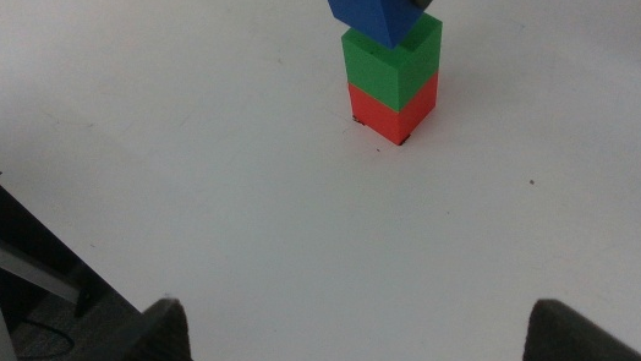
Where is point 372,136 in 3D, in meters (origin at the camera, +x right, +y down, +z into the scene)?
(0.044, -0.037, 0.466)

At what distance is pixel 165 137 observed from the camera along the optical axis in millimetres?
499

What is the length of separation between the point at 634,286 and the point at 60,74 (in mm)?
532

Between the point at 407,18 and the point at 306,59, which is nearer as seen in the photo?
the point at 407,18

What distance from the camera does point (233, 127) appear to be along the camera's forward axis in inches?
19.37

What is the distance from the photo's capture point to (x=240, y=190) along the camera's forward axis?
0.464 meters

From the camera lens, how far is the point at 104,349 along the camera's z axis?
9.2cm

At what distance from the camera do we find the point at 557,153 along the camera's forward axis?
17.09 inches

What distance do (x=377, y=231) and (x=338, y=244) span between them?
0.105ft

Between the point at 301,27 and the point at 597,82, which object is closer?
the point at 597,82

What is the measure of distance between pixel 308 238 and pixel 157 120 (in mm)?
187

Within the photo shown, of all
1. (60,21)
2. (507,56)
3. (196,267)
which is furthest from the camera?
(60,21)

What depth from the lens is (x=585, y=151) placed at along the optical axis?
432mm

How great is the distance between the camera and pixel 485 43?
49.0 cm

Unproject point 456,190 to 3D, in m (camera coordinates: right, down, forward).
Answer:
(0.107, 0.008, 0.433)

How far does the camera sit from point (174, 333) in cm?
10.6

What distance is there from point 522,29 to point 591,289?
0.233m

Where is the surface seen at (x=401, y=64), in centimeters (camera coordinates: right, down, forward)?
(5.4, -7.7, 37.0)

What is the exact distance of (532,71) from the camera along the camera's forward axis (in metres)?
0.470

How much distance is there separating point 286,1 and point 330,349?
1.095 feet

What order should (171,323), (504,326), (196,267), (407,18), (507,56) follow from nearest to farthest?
(171,323), (407,18), (504,326), (196,267), (507,56)

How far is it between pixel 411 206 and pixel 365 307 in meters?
0.088
